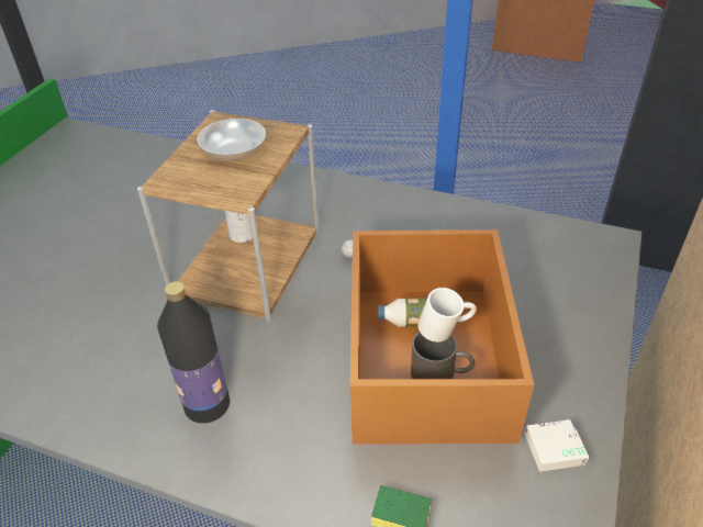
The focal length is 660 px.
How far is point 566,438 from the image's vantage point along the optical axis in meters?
1.172

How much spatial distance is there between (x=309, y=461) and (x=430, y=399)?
0.251 m

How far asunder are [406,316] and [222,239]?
523mm

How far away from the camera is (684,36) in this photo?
7.077ft

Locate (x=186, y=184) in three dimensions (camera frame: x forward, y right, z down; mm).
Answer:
(1297, -323, -153)

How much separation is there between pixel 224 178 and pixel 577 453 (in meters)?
0.827

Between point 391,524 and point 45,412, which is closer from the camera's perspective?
point 391,524

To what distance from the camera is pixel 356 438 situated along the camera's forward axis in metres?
1.192

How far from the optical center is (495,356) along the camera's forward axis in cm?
133.7

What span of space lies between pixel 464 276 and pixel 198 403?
24.46 inches

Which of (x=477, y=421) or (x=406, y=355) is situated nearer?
(x=477, y=421)

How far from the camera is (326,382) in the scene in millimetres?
1308

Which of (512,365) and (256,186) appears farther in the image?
(256,186)

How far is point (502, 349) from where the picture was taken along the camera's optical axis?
1.270 m

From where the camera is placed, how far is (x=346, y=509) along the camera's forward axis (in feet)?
3.643

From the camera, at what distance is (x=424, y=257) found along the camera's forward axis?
1.415 meters

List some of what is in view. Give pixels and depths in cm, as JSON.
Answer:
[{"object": "box", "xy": [556, 445], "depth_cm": 116.2}, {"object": "mug", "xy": [446, 306], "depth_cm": 127.4}, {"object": "bowl", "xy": [232, 138], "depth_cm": 140.8}, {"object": "bottle", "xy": [192, 356], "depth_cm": 111.7}]

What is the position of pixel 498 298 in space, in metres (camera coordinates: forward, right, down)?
(1.309, 0.289, 0.068)
